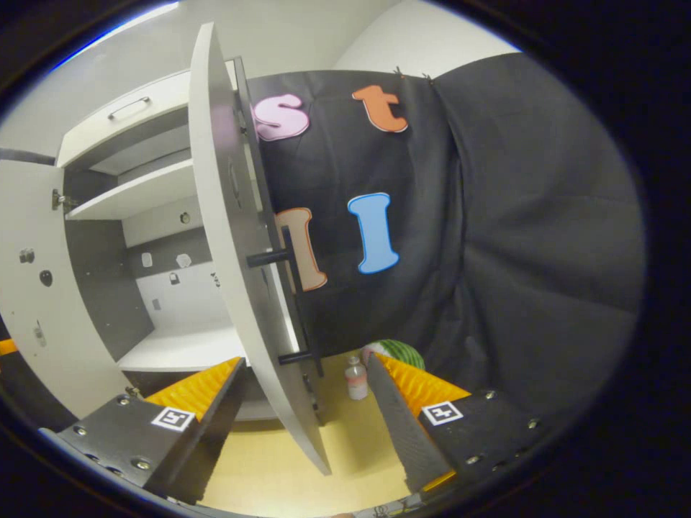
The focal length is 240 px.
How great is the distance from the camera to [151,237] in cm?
53.2

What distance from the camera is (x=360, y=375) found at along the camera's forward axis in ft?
2.290

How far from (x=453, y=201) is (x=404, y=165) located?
0.250 meters

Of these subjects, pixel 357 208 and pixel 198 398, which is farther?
pixel 357 208

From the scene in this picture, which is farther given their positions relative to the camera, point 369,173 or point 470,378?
point 470,378

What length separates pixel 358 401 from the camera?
70.0 centimetres

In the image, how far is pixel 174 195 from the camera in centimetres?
48.2

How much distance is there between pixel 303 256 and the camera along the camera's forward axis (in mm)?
787

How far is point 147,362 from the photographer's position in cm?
36.6

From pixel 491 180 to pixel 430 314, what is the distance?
704 mm

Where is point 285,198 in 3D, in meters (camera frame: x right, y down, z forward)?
(-0.196, -0.231, 0.734)

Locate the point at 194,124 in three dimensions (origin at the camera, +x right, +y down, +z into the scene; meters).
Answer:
(-0.091, -0.102, 0.101)

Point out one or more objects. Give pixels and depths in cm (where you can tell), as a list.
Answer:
- watermelon [394,352]
- bottle [355,378]: 69.3 cm

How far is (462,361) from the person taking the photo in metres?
1.072

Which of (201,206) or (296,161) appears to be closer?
(201,206)

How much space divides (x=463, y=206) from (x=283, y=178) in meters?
0.701

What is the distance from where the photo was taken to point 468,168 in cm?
74.6

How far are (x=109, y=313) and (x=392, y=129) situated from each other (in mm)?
1146
